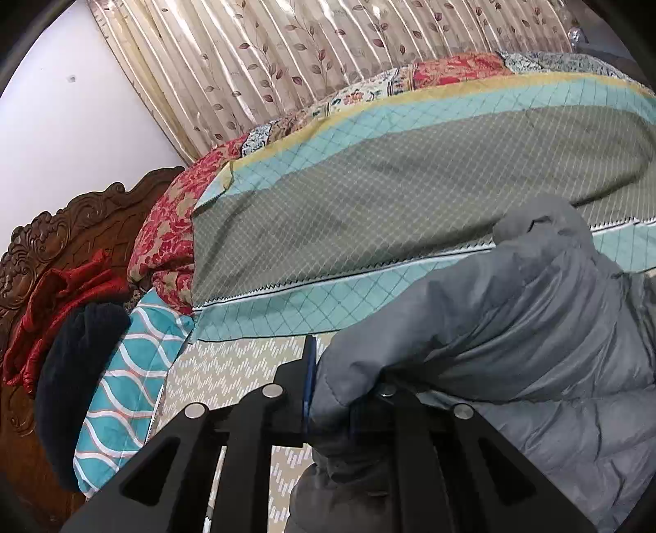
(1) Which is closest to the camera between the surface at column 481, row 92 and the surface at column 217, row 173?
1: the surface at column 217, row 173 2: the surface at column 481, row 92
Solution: 2
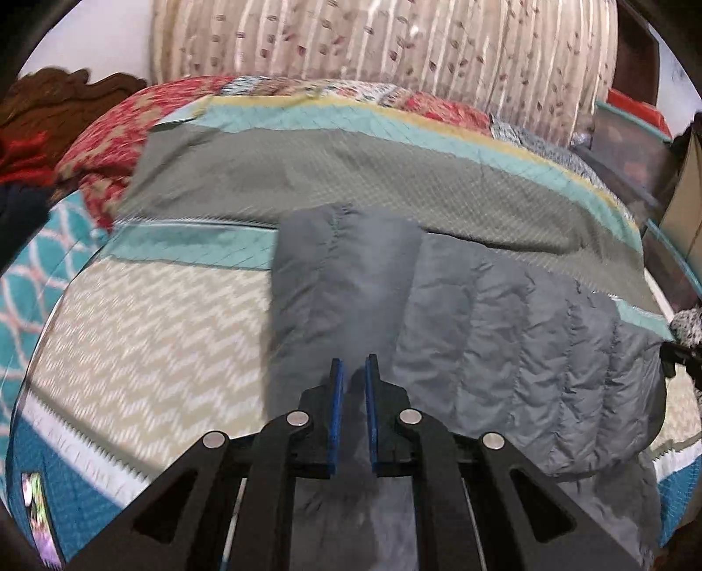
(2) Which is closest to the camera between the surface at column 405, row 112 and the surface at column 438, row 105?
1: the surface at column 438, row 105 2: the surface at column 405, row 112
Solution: 2
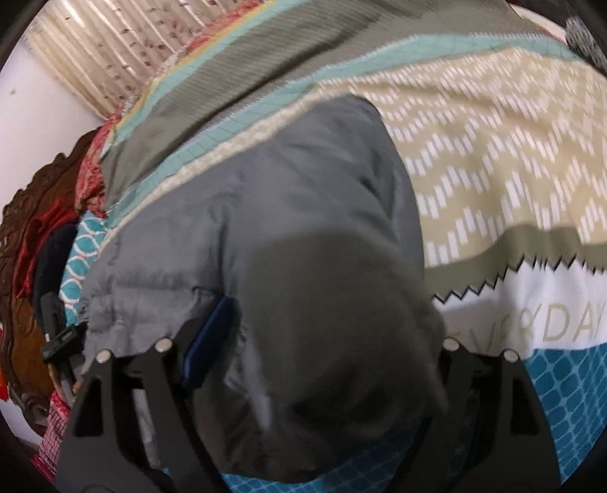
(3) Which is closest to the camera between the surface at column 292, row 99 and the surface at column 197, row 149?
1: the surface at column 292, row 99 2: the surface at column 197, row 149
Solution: 1
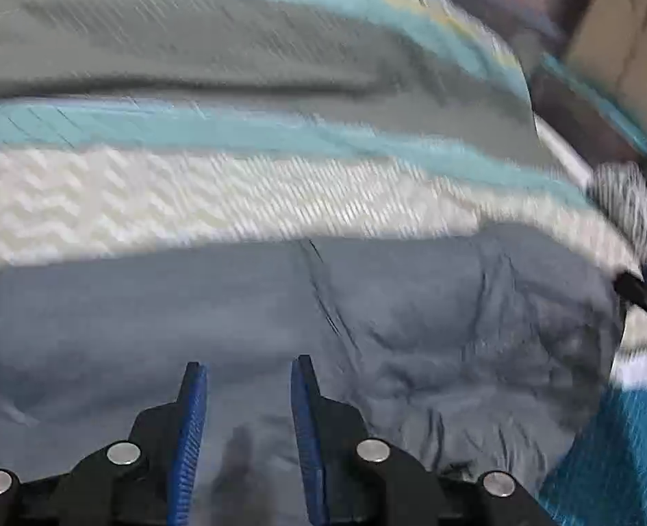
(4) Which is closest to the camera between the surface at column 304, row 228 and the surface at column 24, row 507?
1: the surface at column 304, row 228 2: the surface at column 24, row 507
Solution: 2
